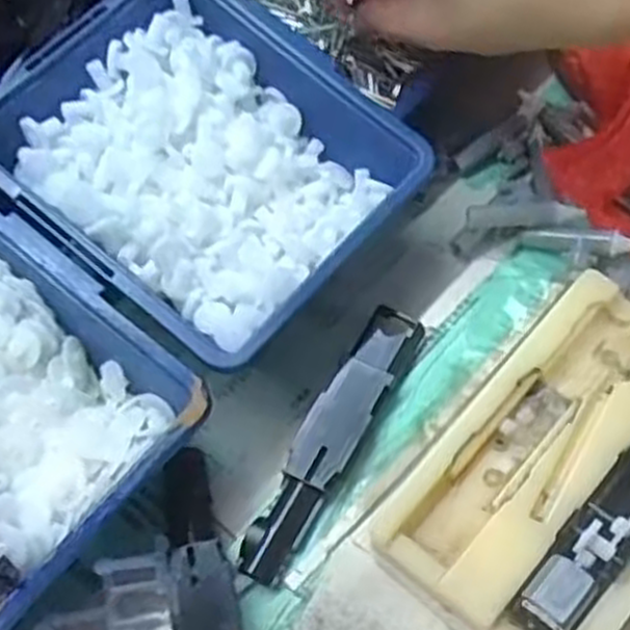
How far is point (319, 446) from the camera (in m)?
0.31
